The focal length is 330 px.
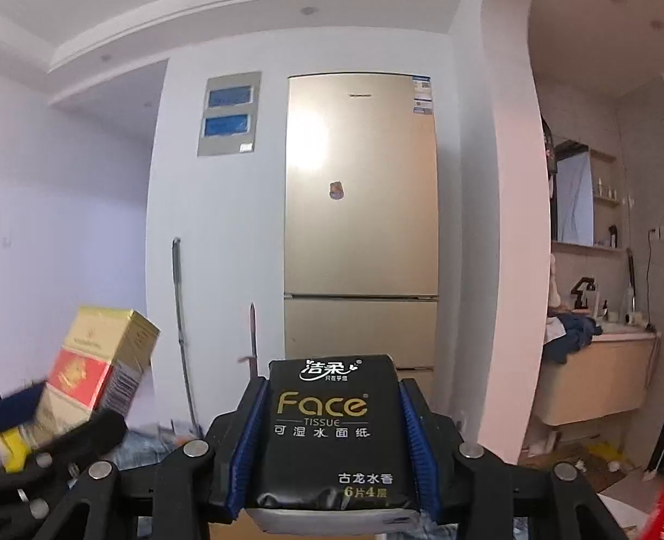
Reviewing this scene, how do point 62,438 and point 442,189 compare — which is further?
point 442,189

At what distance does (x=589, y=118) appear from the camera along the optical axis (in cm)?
146.8

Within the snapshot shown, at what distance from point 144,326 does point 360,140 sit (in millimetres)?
1073

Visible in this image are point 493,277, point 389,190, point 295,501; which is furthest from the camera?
point 493,277

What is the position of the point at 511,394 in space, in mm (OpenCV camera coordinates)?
(731, 488, 1143)

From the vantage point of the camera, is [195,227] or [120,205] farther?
[120,205]

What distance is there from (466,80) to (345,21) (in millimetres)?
780

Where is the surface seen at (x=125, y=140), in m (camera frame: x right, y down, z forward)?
(-2.173, -1.429, 2.859)

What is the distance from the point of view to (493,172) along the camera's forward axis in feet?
3.861

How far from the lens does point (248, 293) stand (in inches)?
65.06

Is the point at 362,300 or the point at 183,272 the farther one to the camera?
the point at 183,272

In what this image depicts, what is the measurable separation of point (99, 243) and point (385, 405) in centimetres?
342.3

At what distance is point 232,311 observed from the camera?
1.662 metres

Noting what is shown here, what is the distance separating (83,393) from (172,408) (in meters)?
1.962

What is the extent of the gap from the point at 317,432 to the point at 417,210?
1065 millimetres

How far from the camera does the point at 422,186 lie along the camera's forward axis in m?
1.079

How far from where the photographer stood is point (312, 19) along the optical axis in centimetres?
152.2

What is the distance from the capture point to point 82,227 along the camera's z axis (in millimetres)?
2430

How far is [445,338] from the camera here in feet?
5.275

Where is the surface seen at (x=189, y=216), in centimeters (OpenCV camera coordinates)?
(-76.1, -30.0, 166.6)

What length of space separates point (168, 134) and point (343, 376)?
6.565ft

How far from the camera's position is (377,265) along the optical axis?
109.4cm

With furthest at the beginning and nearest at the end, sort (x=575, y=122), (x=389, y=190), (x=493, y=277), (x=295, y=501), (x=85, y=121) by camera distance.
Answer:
(x=85, y=121) > (x=575, y=122) > (x=493, y=277) > (x=389, y=190) > (x=295, y=501)
